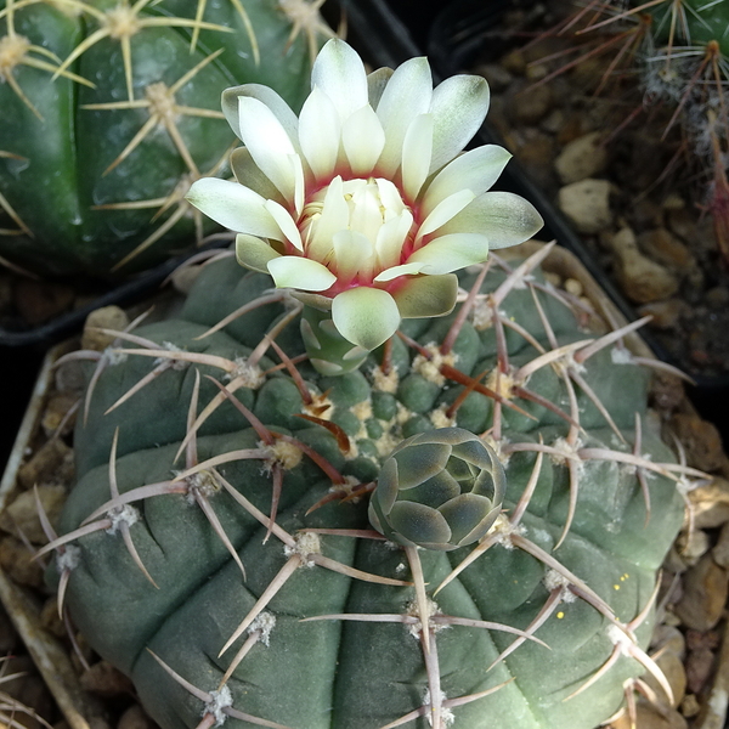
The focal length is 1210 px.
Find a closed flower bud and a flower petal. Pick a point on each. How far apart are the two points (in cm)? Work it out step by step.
Closed flower bud: at (439, 490), depth ~ 14.9 cm
Flower petal: at (402, 107), depth ~ 15.4 cm
Offset across the image ~ 4.8 cm
Depth offset = 15.4 - 14.9 = 0.5 cm
Straight-line distance = sqrt(offset across the image**2 + depth offset**2) = sqrt(4.8**2 + 0.5**2) = 4.8 cm
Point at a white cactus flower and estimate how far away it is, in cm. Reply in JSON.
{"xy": [365, 190], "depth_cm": 14.6}
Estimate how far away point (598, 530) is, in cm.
19.2
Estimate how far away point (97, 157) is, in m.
0.219
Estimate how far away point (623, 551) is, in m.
0.195
